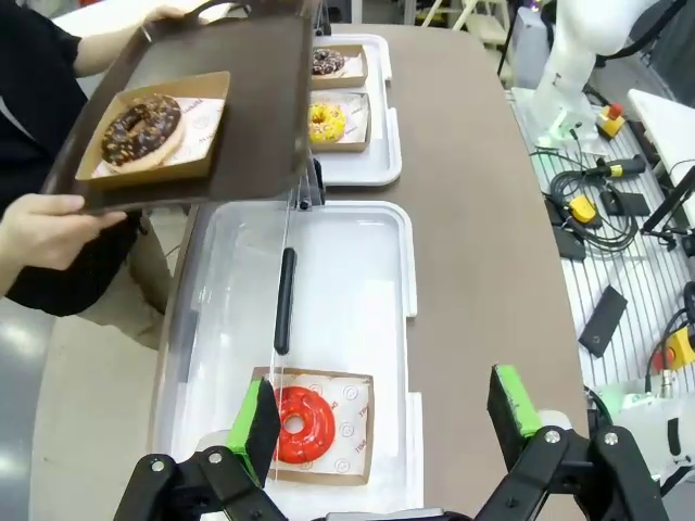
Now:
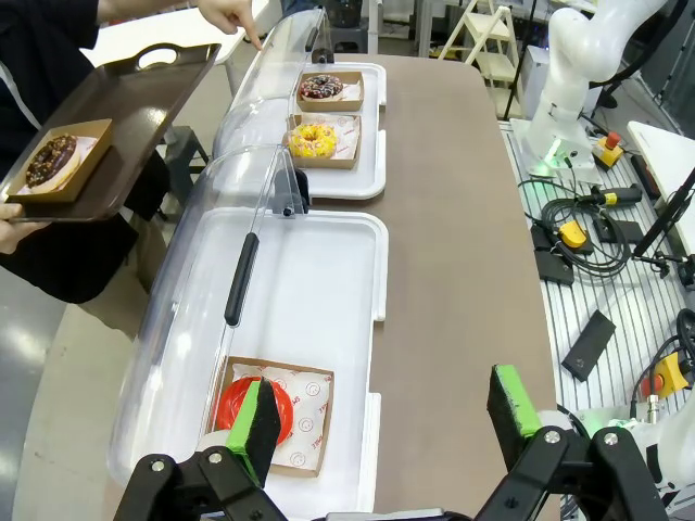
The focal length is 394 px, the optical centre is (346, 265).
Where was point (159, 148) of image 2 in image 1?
hidden
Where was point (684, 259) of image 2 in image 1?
[689, 232]
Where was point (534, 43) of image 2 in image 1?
[523, 4]
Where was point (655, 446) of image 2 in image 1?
[676, 420]
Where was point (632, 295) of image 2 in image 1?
[640, 268]
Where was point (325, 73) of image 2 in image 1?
[324, 47]
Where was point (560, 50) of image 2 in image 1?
[568, 22]
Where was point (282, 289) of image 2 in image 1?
[307, 289]
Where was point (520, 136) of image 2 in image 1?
[523, 105]
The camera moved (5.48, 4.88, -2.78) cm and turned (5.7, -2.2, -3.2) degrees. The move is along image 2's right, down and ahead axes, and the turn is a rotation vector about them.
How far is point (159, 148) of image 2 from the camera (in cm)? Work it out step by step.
Same point in image 1: hidden, so can't triangulate
Estimated depth ≈ 147.2 cm
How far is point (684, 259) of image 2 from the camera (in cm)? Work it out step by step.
Same point in image 1: (689, 232)
Lens distortion: too large to triangulate
Estimated depth ≈ 68.7 cm
